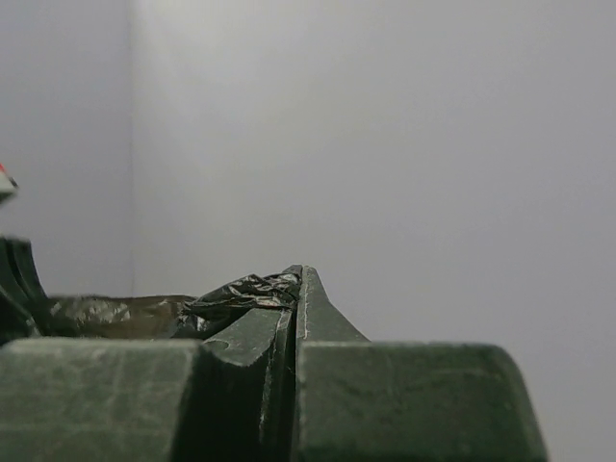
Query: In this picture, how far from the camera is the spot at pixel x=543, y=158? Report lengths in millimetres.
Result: 437
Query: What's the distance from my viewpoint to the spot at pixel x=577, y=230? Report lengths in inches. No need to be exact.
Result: 17
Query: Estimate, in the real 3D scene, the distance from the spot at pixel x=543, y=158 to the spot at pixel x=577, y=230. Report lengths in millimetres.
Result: 92
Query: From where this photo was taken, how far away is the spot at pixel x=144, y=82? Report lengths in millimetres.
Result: 760
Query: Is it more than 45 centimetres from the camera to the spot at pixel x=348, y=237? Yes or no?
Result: yes
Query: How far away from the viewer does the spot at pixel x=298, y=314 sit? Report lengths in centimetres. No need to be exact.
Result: 10
